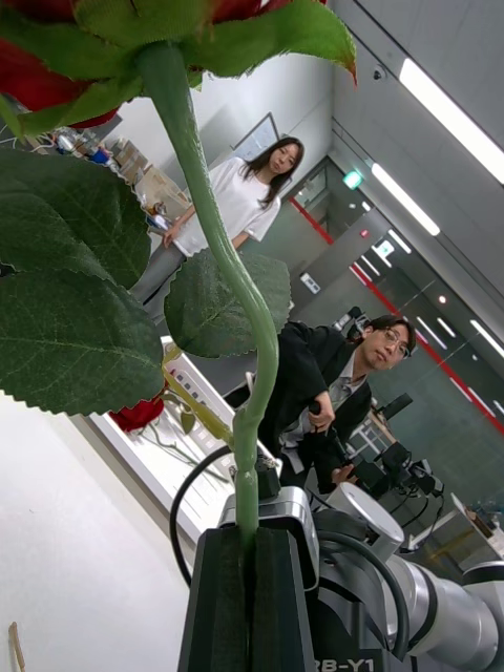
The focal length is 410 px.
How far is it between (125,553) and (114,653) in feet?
0.384

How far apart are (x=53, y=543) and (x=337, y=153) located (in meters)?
5.854

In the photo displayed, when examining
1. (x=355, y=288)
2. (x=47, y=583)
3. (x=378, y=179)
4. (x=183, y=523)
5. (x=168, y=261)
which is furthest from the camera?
(x=355, y=288)

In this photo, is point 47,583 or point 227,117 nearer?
point 47,583

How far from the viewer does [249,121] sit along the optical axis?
142.00 inches

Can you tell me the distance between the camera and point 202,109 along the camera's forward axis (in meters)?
3.020

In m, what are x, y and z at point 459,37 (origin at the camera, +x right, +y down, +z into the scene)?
(1.288, -1.842, 2.503)

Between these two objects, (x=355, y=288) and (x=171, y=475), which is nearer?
(x=171, y=475)

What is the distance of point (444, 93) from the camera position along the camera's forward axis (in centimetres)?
286.5

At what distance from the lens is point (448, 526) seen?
5043mm

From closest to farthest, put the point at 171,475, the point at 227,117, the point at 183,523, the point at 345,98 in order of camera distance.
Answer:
the point at 183,523 < the point at 171,475 < the point at 227,117 < the point at 345,98

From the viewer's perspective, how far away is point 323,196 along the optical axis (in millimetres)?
5622

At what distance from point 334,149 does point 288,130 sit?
144.5 cm

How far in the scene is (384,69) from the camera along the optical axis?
10.979 feet

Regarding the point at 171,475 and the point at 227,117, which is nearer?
the point at 171,475

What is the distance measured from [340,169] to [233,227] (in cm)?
384.6

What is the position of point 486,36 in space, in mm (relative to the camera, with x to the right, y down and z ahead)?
(1365, -1733, 2349)

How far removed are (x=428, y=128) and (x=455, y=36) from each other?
100.3 centimetres

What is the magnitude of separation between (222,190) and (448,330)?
157.57 inches

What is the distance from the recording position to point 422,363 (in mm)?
5183

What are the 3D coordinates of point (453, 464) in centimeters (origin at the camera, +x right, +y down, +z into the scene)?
(252.0, 159.5, 507.0)

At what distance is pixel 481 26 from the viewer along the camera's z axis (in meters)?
2.336

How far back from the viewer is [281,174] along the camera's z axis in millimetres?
2252
